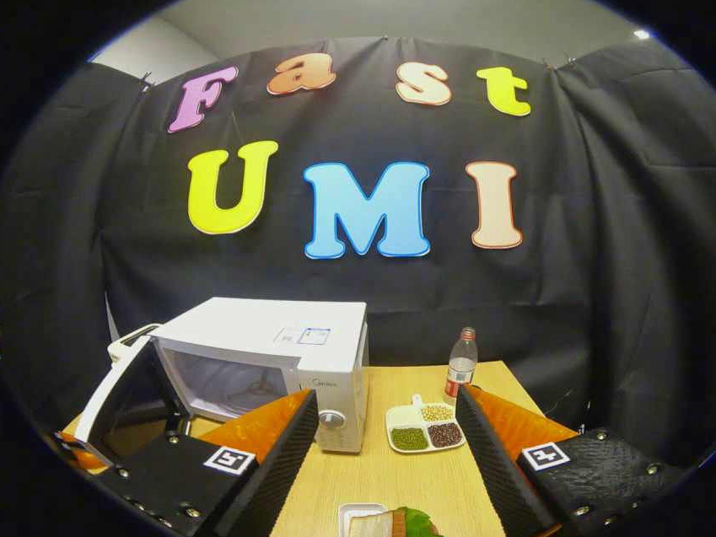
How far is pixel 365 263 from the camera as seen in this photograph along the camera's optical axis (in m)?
0.70

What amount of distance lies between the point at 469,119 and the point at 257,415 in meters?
0.87

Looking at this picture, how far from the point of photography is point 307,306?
0.57 m

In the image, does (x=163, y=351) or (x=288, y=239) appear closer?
(x=163, y=351)

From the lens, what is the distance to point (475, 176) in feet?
2.14

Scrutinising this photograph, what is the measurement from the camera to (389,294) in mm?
701

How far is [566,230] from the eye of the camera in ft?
2.01

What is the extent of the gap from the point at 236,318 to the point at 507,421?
1.648 ft

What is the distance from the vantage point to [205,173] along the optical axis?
66.8cm

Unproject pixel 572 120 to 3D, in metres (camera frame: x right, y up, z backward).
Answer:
(0.692, 0.582, -0.545)

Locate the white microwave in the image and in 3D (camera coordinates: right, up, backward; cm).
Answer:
(314,340), at (-7.1, -13.0, -41.1)

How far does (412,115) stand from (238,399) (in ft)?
2.97

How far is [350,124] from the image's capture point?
647 millimetres

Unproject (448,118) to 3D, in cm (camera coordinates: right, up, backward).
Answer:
(24.6, 49.8, -63.3)

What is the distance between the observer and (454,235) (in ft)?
2.21

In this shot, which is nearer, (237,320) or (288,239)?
(237,320)

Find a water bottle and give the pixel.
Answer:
[461, 365]

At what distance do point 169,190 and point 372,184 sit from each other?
651mm
